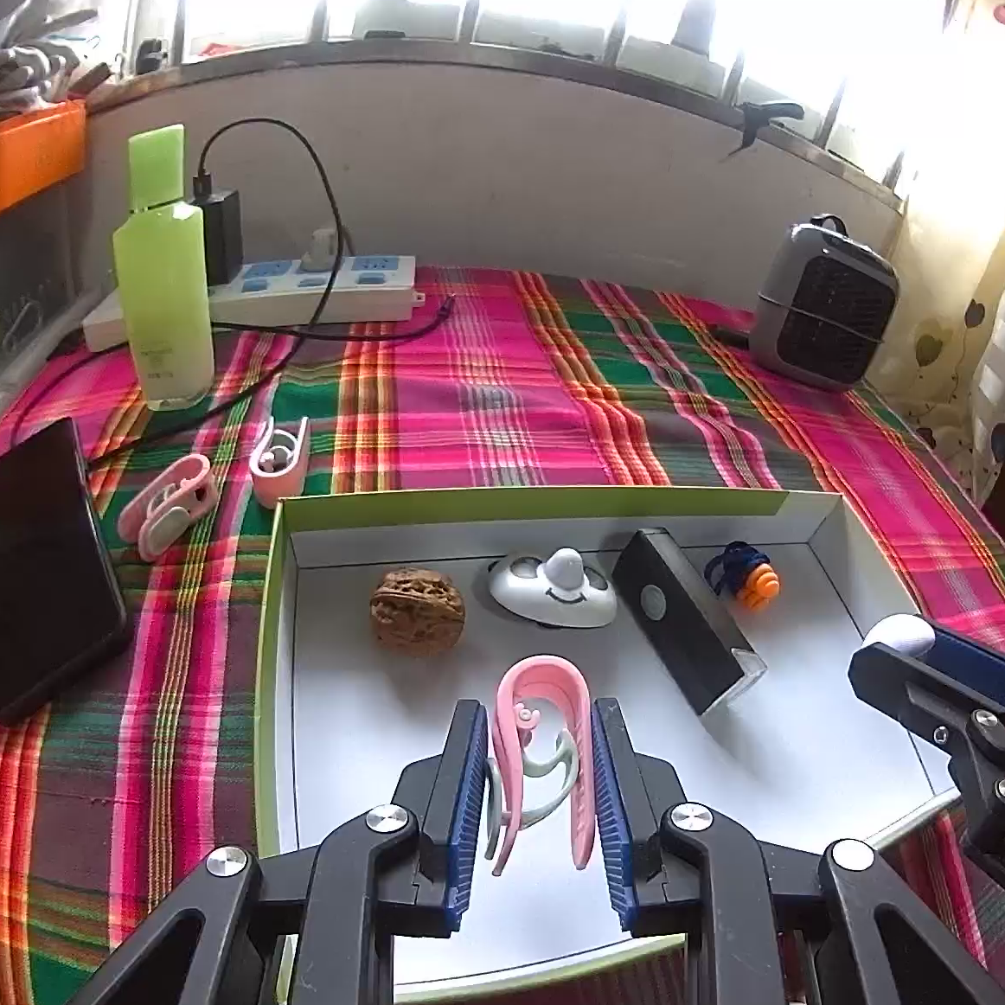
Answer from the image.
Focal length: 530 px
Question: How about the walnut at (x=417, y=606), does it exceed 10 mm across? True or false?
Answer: True.

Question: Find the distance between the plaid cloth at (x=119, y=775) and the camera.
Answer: 123 mm.

